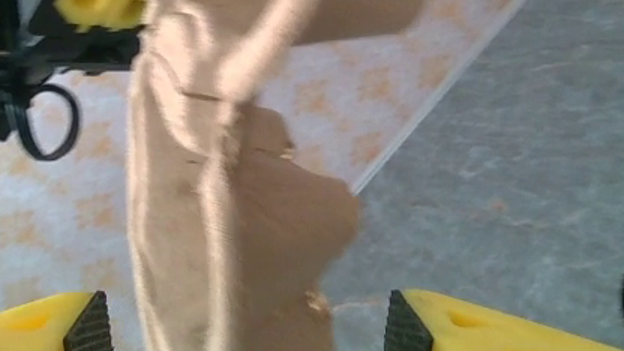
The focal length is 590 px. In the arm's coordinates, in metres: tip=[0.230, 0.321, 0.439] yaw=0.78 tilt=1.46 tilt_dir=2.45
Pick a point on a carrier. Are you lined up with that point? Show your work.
Carrier: at (225, 237)
Where the gripper would land, going straight down: below the picture
Gap right in the picture ≈ -0.009 m
Gap up in the picture ≈ 0.025 m
Picture right, in the arm's axes = (cos(yaw), sin(yaw)) = (cos(0.78), sin(0.78)) = (0.711, 0.703)
Picture up, in the arm's axes = (-sin(yaw), cos(yaw)) = (-0.703, 0.711)
Move = gap right × picture right + gap up × picture up = -0.009 × (0.711, 0.703) + 0.025 × (-0.703, 0.711) = (-0.024, 0.011) m
Goal = tip + move = (0.230, 0.321) + (-0.024, 0.011) = (0.206, 0.332) m
Length of the move = √((-0.024)² + 0.011²) = 0.026 m
Lined up (within 0.02 m)? 0.026 ≥ 0.02, so no
